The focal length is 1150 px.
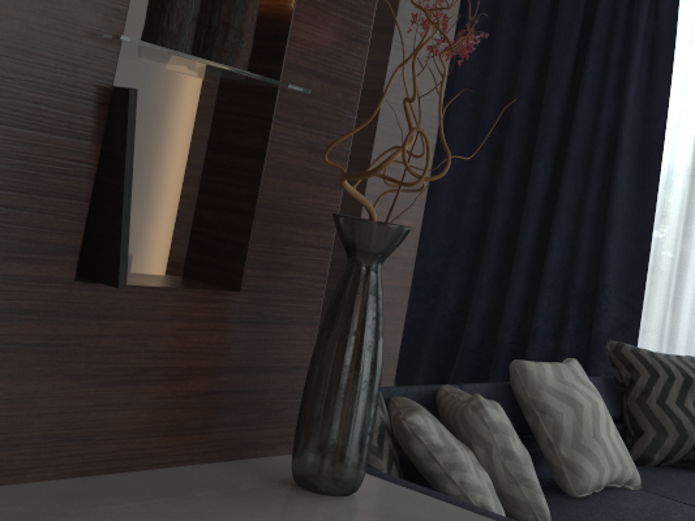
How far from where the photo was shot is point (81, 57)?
1230 millimetres

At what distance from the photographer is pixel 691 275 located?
565 cm

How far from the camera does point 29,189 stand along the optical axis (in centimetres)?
121

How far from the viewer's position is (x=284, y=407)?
5.32 feet

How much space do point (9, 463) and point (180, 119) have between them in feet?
14.0

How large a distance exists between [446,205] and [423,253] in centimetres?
30

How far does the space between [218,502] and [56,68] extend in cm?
52

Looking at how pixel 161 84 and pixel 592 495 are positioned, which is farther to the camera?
pixel 161 84

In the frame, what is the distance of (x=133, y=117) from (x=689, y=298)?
189 inches

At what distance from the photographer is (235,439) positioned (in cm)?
155

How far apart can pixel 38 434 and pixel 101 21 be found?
0.45 meters

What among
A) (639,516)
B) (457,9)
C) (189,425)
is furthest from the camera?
(457,9)

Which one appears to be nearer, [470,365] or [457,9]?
[457,9]

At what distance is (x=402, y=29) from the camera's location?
15.5ft

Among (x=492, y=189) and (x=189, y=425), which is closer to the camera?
(x=189, y=425)

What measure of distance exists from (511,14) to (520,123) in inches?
24.2

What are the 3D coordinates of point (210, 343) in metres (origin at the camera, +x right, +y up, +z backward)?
(-0.17, -0.10, -1.48)

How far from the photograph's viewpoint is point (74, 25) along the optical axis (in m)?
1.21

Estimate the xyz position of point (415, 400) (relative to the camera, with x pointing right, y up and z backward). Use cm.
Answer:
(20, -40, -348)

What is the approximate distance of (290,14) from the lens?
4.88 feet

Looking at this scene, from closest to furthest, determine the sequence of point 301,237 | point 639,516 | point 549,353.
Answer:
point 301,237 < point 639,516 < point 549,353

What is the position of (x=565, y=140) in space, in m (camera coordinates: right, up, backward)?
(1.15, 0.63, -6.06)

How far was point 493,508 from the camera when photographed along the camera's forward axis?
3.03m
